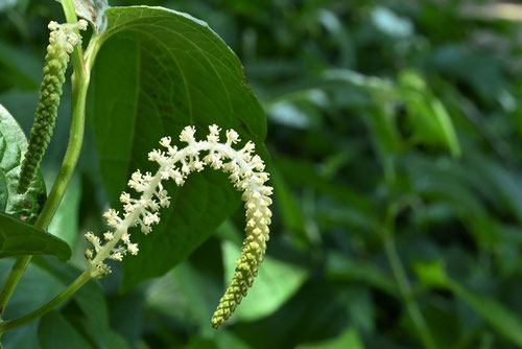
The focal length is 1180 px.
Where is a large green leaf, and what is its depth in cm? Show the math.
Pixel: (161, 105)
Endpoints: (161, 8), (175, 263)
Span in pixels = √((175 - 161)² + (263 - 8)²) = 255 px
Physical span ≈ 8.9 cm
Distance = focal length · physical span / span in pixels = 1180 · 8.9 / 255 = 41.2 cm
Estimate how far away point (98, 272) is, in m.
0.341
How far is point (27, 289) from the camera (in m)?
0.454
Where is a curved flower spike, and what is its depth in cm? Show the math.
Pixel: (159, 198)
Endpoints: (86, 235), (269, 187)
Span in pixels = √((269 - 86)² + (235 - 187)²) = 189 px
Physical span ≈ 5.4 cm
Distance = focal length · physical span / span in pixels = 1180 · 5.4 / 189 = 33.7 cm
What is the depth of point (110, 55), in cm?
44.2
